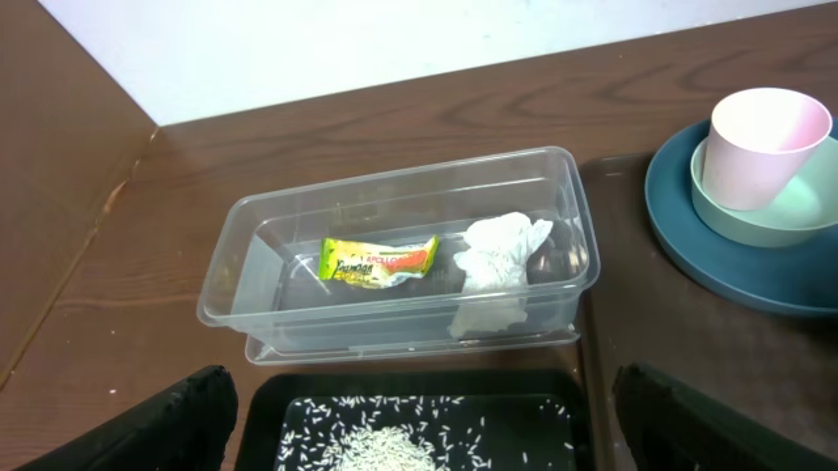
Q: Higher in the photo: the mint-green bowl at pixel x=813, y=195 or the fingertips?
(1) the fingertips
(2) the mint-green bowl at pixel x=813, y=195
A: 2
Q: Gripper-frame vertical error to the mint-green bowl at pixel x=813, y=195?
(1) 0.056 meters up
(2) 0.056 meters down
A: 2
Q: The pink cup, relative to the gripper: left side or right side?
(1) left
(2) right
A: 2
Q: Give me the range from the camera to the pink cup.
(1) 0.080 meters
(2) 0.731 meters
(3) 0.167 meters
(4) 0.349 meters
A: 4
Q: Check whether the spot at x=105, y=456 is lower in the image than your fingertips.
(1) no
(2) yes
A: 2
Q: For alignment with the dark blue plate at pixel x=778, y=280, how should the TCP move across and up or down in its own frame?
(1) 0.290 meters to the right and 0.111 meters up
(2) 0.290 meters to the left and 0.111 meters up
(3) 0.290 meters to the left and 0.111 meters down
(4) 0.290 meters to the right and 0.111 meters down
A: 4
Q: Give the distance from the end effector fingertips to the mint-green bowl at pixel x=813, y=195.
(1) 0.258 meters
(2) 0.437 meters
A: 2
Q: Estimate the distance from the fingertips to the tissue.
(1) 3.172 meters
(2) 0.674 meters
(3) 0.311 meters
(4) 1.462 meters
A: 3
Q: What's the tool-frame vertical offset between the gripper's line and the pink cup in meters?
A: 0.004 meters up
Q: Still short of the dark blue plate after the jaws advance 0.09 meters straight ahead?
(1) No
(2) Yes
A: 2
